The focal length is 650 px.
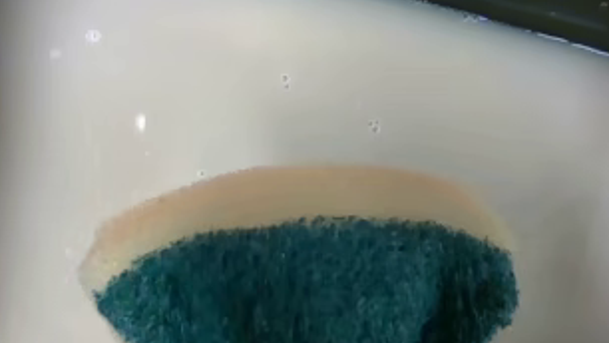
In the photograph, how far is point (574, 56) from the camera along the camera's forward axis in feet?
0.519

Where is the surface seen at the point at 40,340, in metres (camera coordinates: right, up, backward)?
(-0.057, -0.036, -0.138)

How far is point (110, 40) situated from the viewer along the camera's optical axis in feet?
0.458

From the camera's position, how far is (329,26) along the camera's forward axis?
148 millimetres

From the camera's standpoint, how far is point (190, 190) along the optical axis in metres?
0.143

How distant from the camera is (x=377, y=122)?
15.0 centimetres

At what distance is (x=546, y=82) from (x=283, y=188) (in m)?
0.069

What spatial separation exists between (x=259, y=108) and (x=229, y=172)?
1.6cm

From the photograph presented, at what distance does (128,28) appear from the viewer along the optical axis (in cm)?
14.0

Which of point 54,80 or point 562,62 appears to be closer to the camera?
point 54,80

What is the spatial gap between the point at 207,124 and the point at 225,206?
1.8 cm

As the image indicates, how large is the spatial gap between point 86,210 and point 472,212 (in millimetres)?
89

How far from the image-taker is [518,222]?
158 millimetres

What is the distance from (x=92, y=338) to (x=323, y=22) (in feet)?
0.283

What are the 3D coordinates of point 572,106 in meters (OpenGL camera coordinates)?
(0.066, 0.016, -0.159)

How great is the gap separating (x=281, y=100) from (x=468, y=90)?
0.045 metres

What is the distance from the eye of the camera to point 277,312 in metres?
0.078

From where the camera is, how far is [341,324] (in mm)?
77

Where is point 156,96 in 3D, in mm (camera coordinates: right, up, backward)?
(-32, 16, -142)
